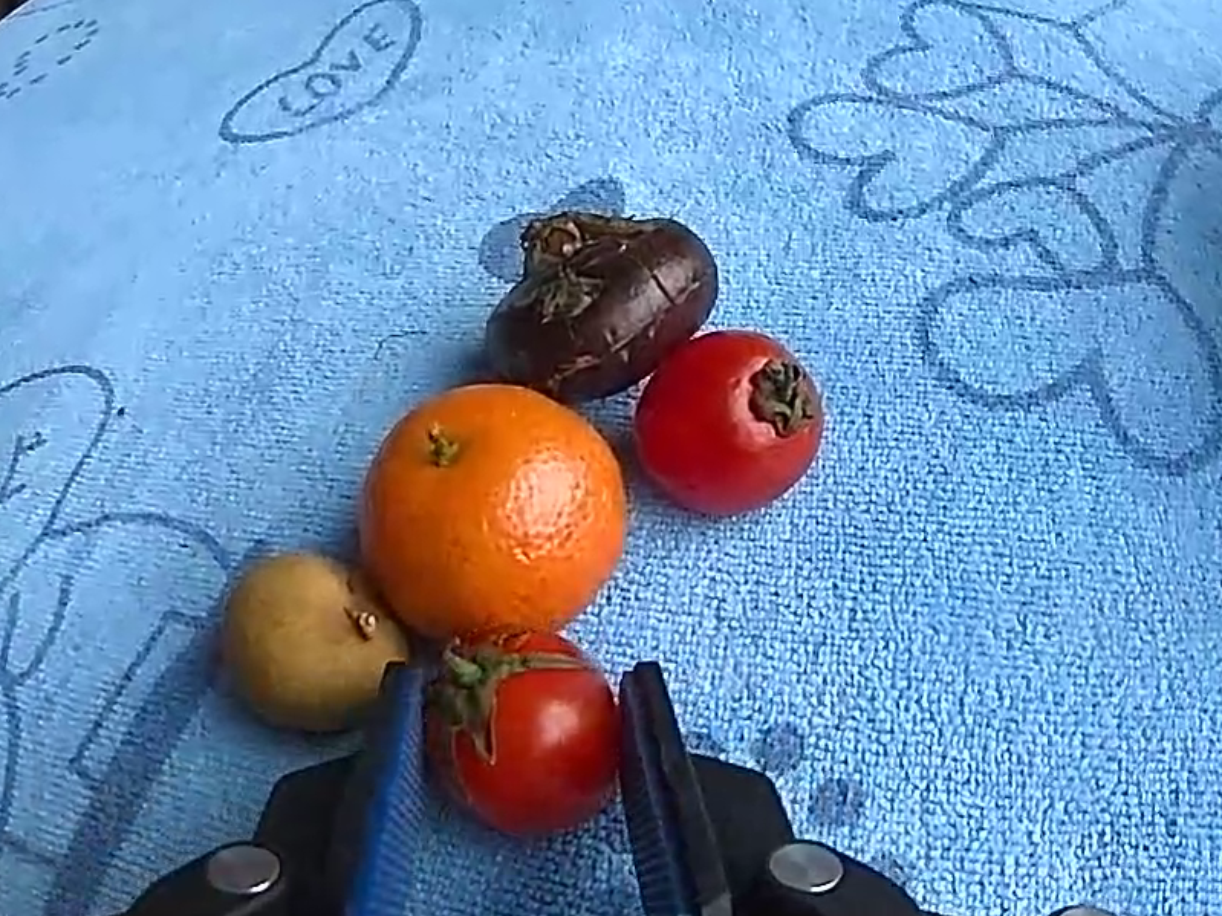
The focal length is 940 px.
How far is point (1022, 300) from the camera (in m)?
0.159
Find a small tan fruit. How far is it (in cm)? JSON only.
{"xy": [308, 639], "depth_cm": 13.0}
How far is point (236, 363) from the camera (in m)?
0.203
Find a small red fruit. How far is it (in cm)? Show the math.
Pixel: (733, 412)
Edge pixels: (660, 490), (793, 357)
Apparent size = √((793 − 660)² + (490 − 357)²) = 188 px
Actual size ≈ 2.9 cm
Distance = focal length × actual size ÷ apparent size = 940 × 2.9 ÷ 188 = 14.5 cm
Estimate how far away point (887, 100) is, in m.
0.207
